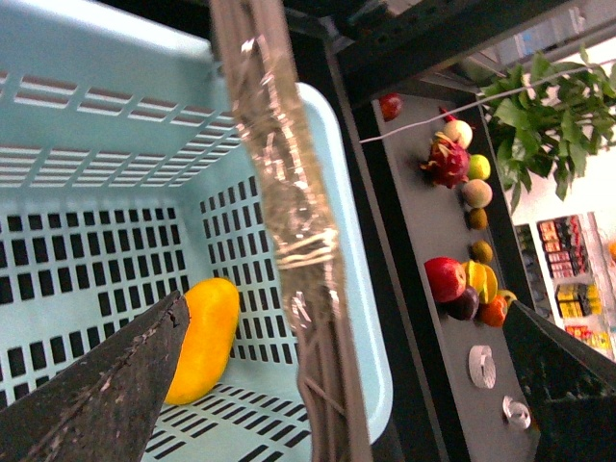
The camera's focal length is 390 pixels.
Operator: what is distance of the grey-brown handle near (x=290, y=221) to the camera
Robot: About 9.1 centimetres from the camera.
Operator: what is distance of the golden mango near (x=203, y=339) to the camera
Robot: About 33.8 centimetres from the camera.
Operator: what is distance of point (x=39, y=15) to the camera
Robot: About 15.6 centimetres from the camera.
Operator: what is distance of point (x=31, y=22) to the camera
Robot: About 15.6 centimetres from the camera.
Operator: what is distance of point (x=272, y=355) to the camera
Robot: About 36.2 centimetres from the camera.
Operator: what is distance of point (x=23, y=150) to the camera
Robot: About 22.9 centimetres from the camera.
